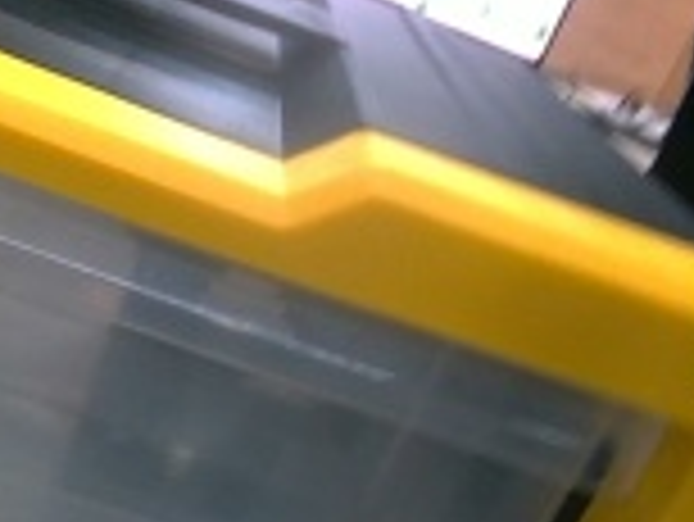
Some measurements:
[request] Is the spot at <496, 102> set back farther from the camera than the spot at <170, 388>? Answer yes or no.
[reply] yes
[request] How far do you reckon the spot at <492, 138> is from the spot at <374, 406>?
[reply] 4.7 cm
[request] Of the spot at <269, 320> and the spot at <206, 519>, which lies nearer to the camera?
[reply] the spot at <269, 320>
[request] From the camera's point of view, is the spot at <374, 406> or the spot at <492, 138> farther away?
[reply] the spot at <492, 138>
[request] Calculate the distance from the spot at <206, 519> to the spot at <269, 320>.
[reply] 3.8 cm
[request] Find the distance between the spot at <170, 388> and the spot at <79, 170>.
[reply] 3.6 cm
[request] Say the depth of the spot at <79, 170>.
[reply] 11.0 cm
